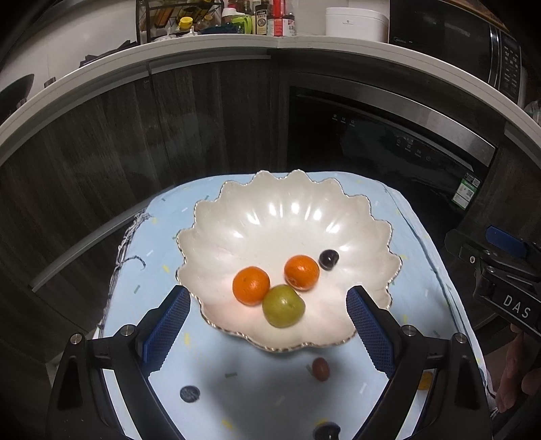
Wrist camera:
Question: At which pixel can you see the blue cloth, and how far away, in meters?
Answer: [162, 271], 0.285 m

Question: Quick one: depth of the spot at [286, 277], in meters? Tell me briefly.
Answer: Along the camera's viewing axis, the spot at [286, 277] is 0.255 m out.

